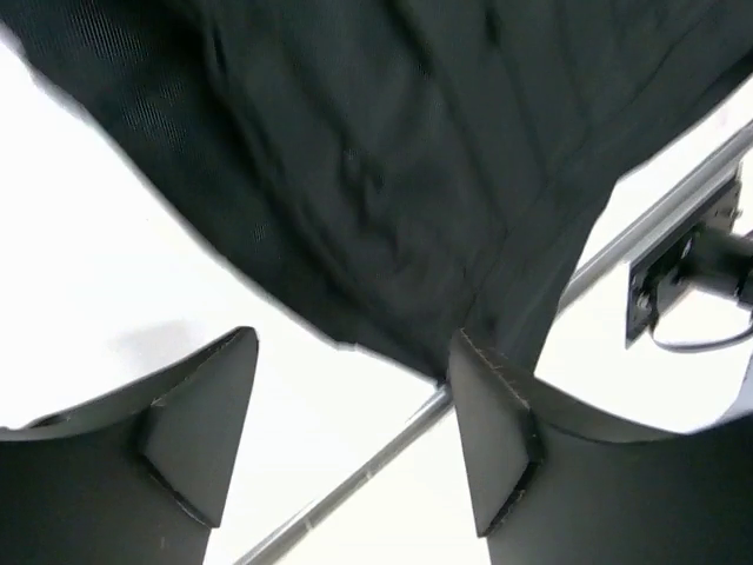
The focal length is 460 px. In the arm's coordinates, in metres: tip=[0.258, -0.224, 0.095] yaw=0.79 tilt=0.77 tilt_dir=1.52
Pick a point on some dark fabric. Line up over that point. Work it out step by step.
Dark fabric: pixel (404, 164)
Spot straight below the gripper: (269, 278)
Offset right in the image ≈ 0.067 m
Offset up in the image ≈ 0.044 m
Image right, in the arm's axes = (cos(yaw), sin(yaw)) = (cos(0.79), sin(0.79)) = (0.704, 0.710)
Image up, in the arm's axes = (-sin(yaw), cos(yaw)) = (-0.710, 0.704)
Move = offset right · image right + offset up · image up = 0.067 · (0.704, 0.710) + 0.044 · (-0.710, 0.704) = (0.016, 0.079) m
Target = tip + move = (0.258, -0.224) + (0.016, 0.079) = (0.274, -0.145) m
Length of the move = √(0.016² + 0.079²) = 0.081 m
Already lined up (within 0.02 m)? 0.081 ≥ 0.02, so no
